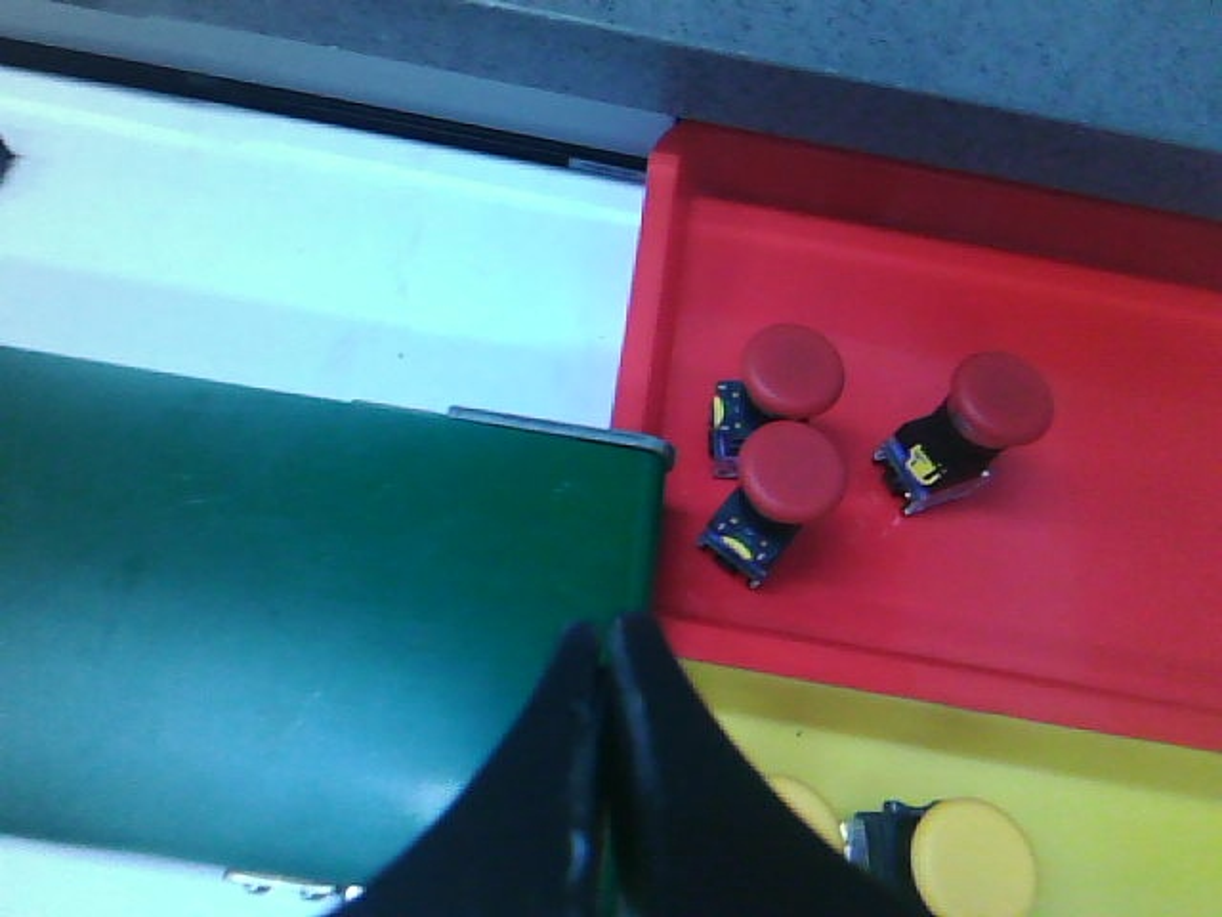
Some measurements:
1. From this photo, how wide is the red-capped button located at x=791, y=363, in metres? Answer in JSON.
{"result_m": 0.036}
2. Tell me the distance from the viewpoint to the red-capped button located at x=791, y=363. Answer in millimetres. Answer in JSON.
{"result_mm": 335}
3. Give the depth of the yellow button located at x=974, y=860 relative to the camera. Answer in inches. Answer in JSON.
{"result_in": 10.7}
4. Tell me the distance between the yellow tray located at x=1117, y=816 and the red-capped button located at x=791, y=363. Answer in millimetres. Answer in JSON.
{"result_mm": 210}
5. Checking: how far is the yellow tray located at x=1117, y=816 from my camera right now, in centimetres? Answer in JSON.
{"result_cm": 35.4}
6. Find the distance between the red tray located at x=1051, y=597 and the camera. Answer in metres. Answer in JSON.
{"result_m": 0.388}
